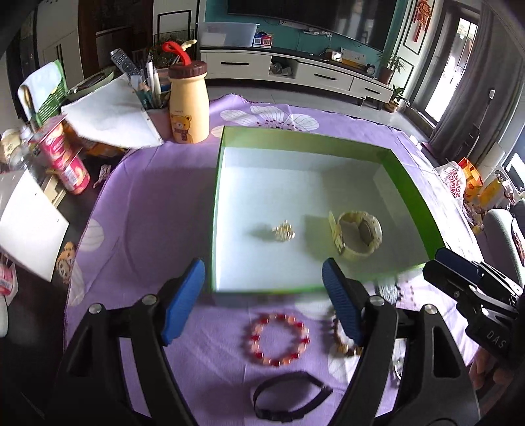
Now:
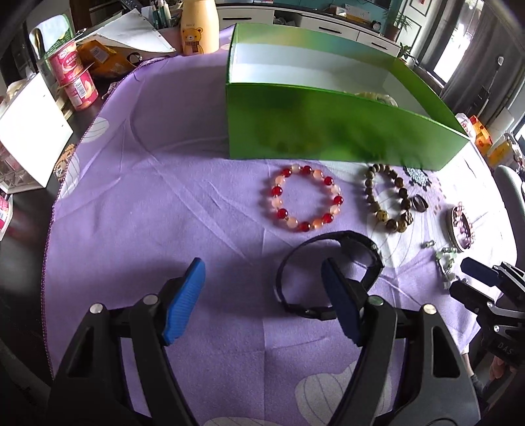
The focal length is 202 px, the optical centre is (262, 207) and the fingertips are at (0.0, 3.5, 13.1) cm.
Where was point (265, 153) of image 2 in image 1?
[247, 302]
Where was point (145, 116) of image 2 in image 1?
[137, 236]
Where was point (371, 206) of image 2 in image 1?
[335, 339]
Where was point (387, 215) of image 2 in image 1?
[346, 347]
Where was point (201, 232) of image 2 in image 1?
[199, 366]
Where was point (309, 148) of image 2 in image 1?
[287, 296]
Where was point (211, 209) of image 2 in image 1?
[205, 349]
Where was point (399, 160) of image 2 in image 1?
[373, 283]
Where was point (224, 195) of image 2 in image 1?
[214, 340]
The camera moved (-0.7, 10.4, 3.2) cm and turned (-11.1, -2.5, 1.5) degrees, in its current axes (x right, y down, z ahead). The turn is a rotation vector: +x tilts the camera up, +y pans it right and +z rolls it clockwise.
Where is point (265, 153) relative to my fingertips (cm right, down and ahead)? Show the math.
Match in image 1: (247, 302)
Lens distortion: too large to triangulate
Depth: about 16.2 cm
Right of the camera: about 0.3 cm
Down from the camera: about -4.5 cm
From the fingertips = (right, down, depth) - fingertips = (0.3, -4.5, 16.2) - (0.0, 3.5, 13.1) = (0.3, -8.0, 3.1) cm
Would closing now pinch that exact spot? no
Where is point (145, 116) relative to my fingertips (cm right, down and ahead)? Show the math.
Match in image 1: (137, 236)
Lens distortion: too large to triangulate
Depth: about 18.6 cm
Right of the camera: about -13.4 cm
Down from the camera: about -10.5 cm
From the fingertips = (right, down, depth) - fingertips = (-13.4, -10.5, 18.6) - (0.0, 3.5, 13.1) = (-13.4, -14.0, 5.5) cm
Would closing now pinch that exact spot? no
